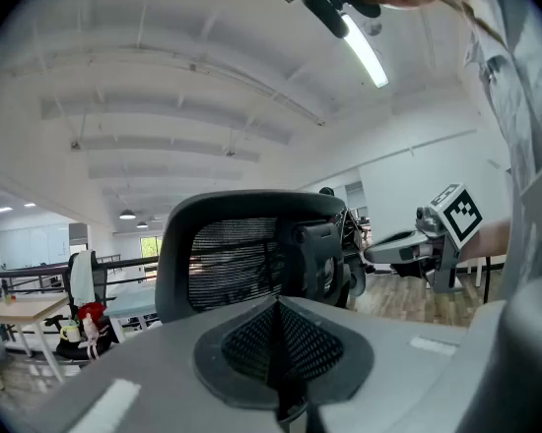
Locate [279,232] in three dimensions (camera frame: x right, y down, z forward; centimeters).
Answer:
(0.9, 1.8, 16.2)

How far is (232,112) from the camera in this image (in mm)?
2855

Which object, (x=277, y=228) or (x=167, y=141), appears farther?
(x=167, y=141)

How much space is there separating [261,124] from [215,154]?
1.69 meters

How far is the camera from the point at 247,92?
7.803 ft

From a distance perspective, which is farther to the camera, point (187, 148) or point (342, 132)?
point (187, 148)

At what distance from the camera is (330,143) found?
3204mm

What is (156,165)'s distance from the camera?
12.350 feet

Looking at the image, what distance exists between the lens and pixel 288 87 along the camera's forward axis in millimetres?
2117

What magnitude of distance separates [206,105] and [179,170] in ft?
8.14

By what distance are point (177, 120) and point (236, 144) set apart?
5.350ft

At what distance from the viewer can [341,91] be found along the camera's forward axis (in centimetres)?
218.0

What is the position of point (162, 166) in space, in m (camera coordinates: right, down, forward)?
(-3.343, -1.556, 3.915)

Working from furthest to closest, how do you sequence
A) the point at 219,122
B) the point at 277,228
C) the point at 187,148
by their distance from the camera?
the point at 187,148 > the point at 219,122 > the point at 277,228

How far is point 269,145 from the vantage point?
4.20 meters

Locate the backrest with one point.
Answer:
[240, 252]

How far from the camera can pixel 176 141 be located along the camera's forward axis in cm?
334.8

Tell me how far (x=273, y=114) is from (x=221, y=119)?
1.17 metres
